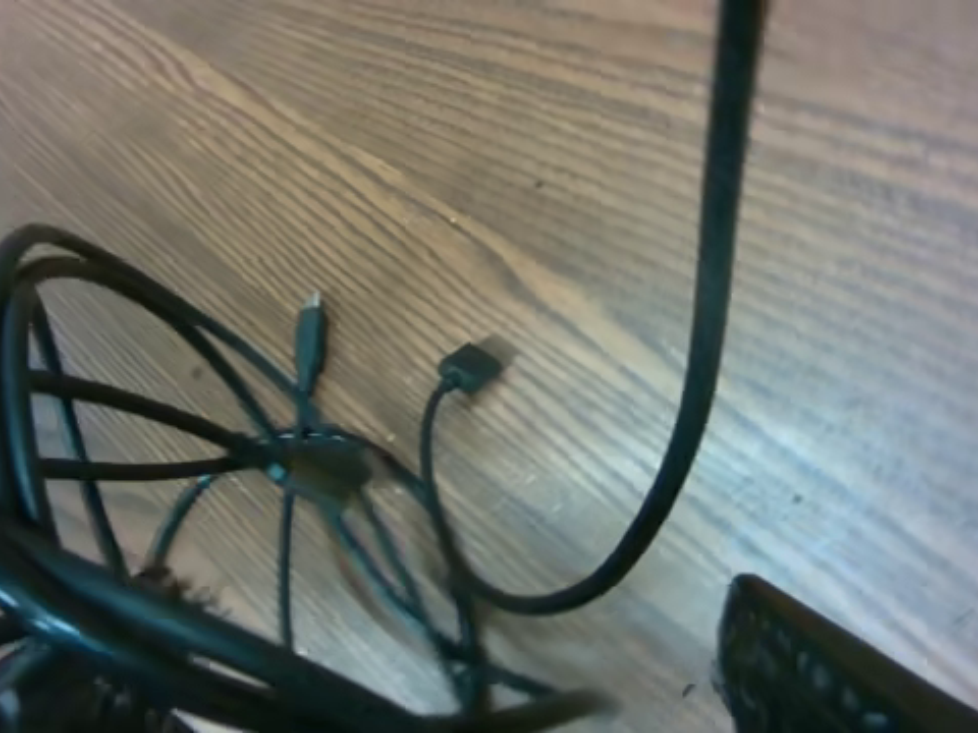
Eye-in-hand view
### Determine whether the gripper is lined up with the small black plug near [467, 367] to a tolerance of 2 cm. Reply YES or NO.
NO

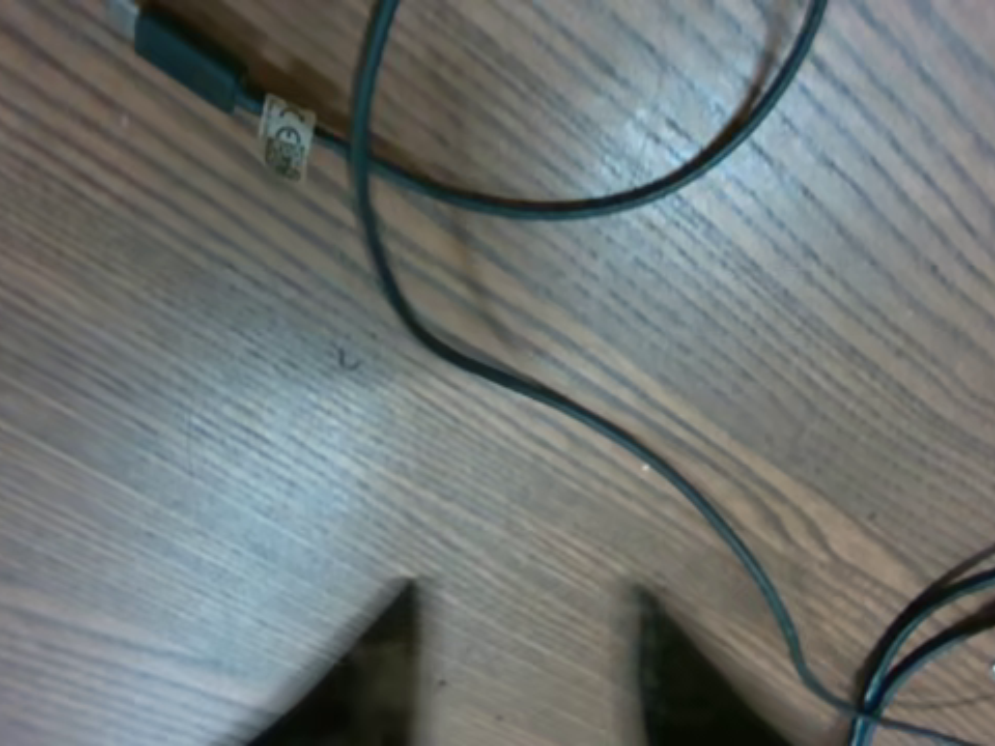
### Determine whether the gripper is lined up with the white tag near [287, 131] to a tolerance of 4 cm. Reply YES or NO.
NO

